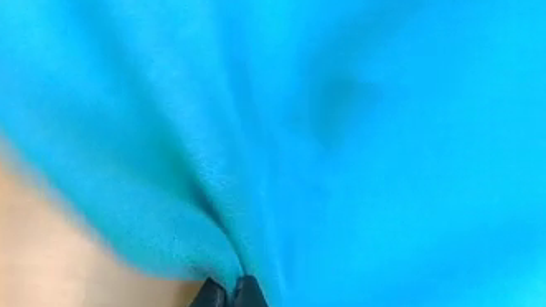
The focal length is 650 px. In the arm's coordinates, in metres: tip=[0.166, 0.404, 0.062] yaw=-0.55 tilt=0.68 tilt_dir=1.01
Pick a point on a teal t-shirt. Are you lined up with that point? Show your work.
Teal t-shirt: at (418, 103)
Spot straight below the gripper: (233, 253)
Offset right in the image: about 0.051 m
Offset up in the image: about 0.041 m
Image right, in the arm's axes = (cos(yaw), sin(yaw)) = (cos(-0.55), sin(-0.55)) = (0.853, -0.523)
Image up, in the arm's axes = (-sin(yaw), cos(yaw)) = (0.523, 0.853)
Move = offset right * image right + offset up * image up = 0.051 * (0.853, -0.523) + 0.041 * (0.523, 0.853) = (0.065, 0.008) m
Target = tip + move = (0.166, 0.404) + (0.065, 0.008) = (0.231, 0.412) m
Length of the move = sqrt(0.065^2 + 0.008^2) = 0.065 m
Lined up (within 0.02 m)? 0.065 >= 0.02, so no
